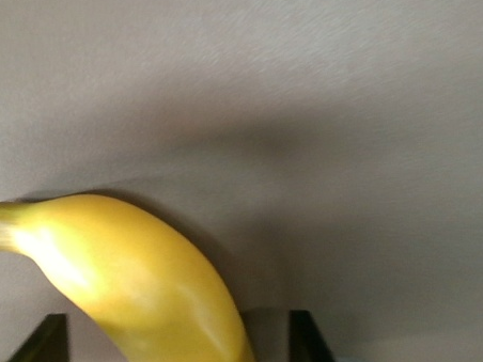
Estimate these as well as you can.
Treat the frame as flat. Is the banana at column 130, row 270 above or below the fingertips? In the frame, the banana at column 130, row 270 is above the fingertips.
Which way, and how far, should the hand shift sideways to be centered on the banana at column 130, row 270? About 1.3 centimeters to the left, I think.
